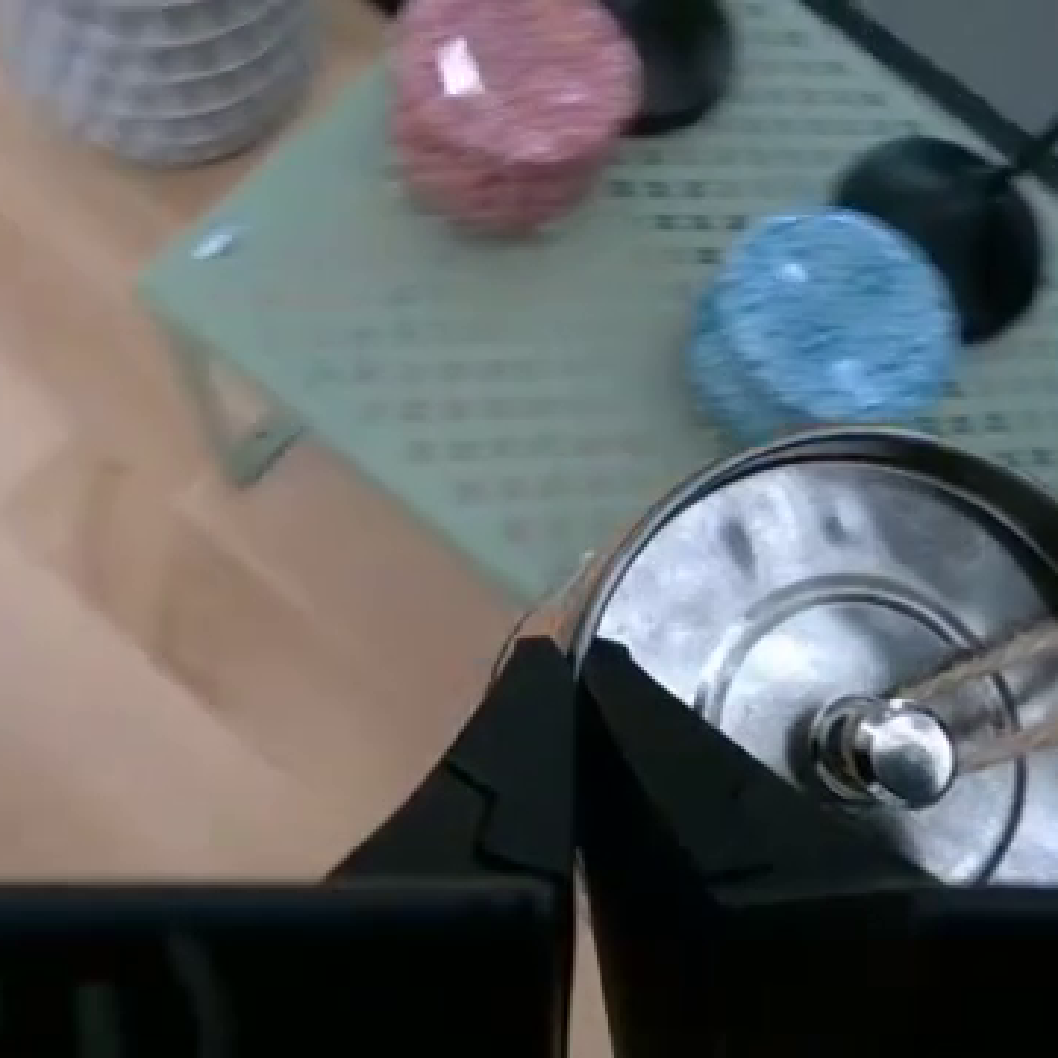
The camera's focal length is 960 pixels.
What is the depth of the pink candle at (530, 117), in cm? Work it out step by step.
Real size ≈ 6.1 cm
Edges: (389, 117), (633, 117)
Apparent size = 633 − 389 = 244 px
Depth = focal length × real size ÷ apparent size = 960 × 6.1 ÷ 244 = 24.0 cm
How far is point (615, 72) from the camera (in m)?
0.24
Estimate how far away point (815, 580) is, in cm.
12.5
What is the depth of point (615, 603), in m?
0.12
